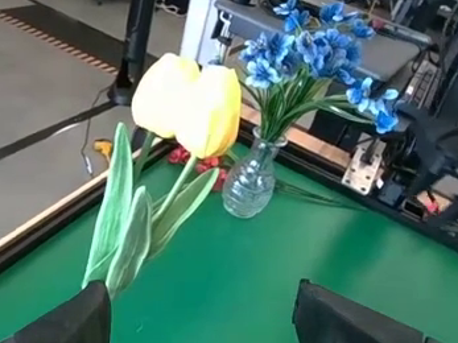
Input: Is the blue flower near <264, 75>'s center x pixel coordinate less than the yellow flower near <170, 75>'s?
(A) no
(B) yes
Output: (A)
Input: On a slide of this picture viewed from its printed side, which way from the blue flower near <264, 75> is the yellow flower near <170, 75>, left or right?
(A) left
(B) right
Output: (A)
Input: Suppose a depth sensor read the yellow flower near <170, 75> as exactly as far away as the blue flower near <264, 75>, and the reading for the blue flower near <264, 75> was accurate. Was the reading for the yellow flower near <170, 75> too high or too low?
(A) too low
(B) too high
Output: (B)
